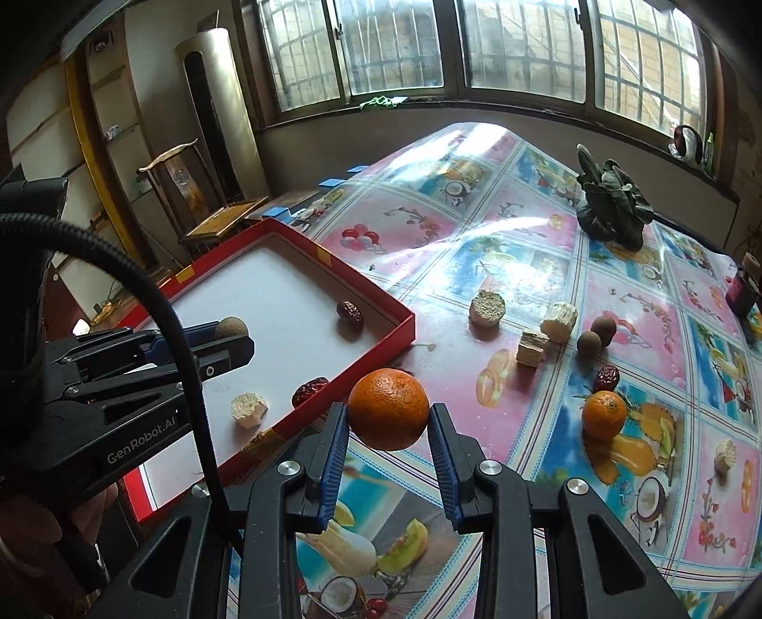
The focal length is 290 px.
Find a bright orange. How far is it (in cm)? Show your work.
Position in the image: (388, 410)
Edges: (388, 367), (388, 451)
Span in pixels = 451 - 367 = 84 px
True span ≈ 3.4 cm
Distance from the camera = focal length · true span / span in pixels = 290 · 3.4 / 84 = 11.7 cm
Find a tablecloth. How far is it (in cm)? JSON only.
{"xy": [524, 229], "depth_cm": 33.3}
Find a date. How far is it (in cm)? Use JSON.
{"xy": [606, 377], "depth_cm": 16.7}
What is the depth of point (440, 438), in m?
0.096
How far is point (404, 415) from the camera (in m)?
0.109
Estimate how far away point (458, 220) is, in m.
0.348
